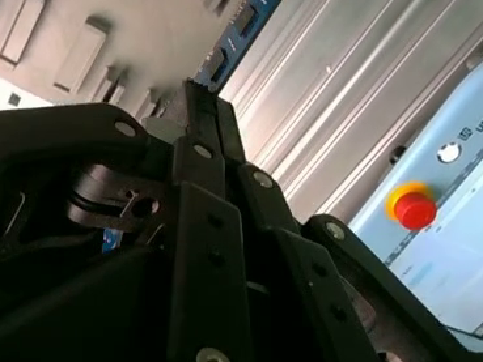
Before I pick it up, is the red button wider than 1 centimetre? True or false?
True
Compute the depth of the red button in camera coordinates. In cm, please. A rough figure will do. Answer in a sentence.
That's 39 centimetres.
